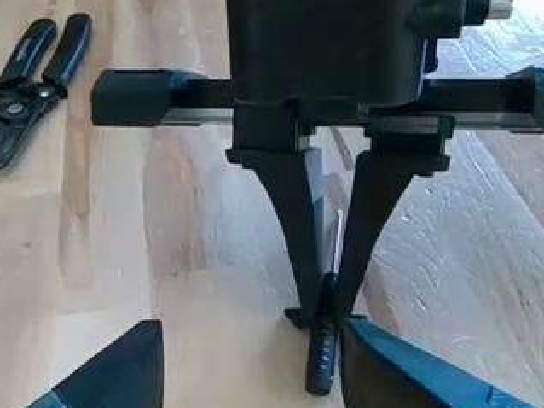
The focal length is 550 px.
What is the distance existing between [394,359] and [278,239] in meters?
0.176

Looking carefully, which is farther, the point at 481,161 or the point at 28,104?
the point at 28,104

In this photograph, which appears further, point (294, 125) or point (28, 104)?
point (28, 104)

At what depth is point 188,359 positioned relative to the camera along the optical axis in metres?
0.216

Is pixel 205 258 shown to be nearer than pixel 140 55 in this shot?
Yes

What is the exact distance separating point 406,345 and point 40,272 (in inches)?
8.07

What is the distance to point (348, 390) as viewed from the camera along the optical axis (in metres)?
0.097

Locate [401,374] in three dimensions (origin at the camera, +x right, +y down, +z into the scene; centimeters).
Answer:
(1.8, 2.4, 7.9)

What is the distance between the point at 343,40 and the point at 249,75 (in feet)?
0.088

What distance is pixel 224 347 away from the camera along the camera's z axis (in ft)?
0.721

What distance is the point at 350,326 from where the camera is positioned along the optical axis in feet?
0.336

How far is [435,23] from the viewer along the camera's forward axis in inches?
5.72

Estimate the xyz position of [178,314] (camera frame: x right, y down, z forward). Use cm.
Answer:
(-4.0, 4.8, 23.1)

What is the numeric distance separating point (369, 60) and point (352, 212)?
7.4cm

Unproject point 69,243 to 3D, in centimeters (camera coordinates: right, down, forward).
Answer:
(-10.0, 1.9, 26.1)

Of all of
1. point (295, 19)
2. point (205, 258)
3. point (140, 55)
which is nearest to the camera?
point (295, 19)

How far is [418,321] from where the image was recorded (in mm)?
227

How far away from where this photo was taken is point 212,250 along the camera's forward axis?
25.6cm

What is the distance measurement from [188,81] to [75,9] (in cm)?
26.5

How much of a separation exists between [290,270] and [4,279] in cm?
13.5

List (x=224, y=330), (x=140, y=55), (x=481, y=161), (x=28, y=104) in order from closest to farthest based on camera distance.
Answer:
(x=224, y=330), (x=481, y=161), (x=28, y=104), (x=140, y=55)

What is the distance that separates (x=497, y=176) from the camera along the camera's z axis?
28.4 centimetres

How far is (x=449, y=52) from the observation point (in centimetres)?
36.2
